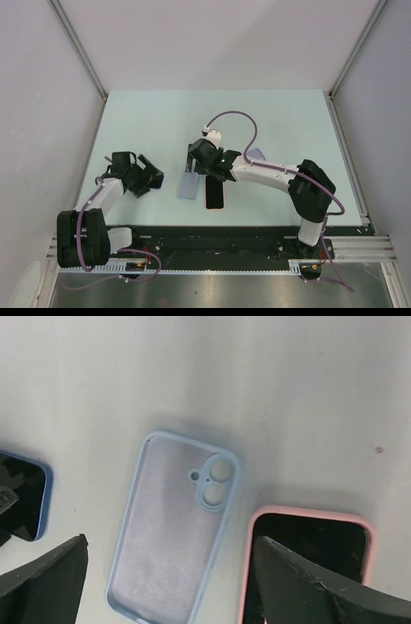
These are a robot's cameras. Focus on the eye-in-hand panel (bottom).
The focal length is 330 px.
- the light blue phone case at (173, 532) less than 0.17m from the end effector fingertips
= yes
